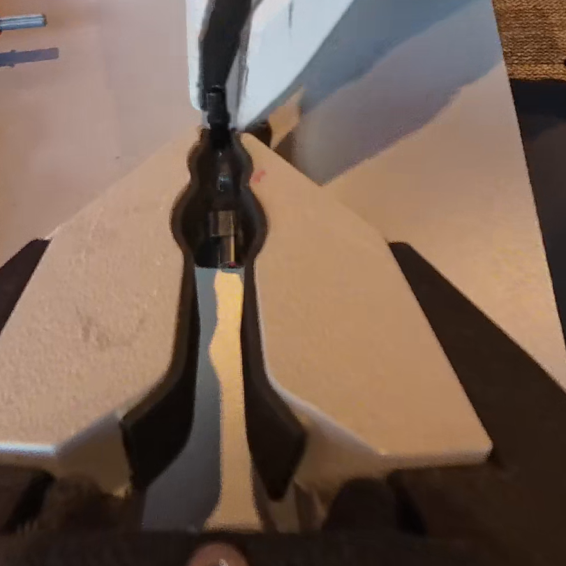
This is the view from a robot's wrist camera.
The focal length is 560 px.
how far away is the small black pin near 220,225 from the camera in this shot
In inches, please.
It's roughly 5.7 in from the lens.
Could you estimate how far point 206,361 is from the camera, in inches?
I'd estimate 6.3 in.
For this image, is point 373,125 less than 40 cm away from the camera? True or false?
true
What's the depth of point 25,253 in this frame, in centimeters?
Somewhere near 8.8 cm.
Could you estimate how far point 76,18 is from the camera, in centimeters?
18.1 cm, roughly.
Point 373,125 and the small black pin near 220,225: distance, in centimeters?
Roughly 6.7 cm.
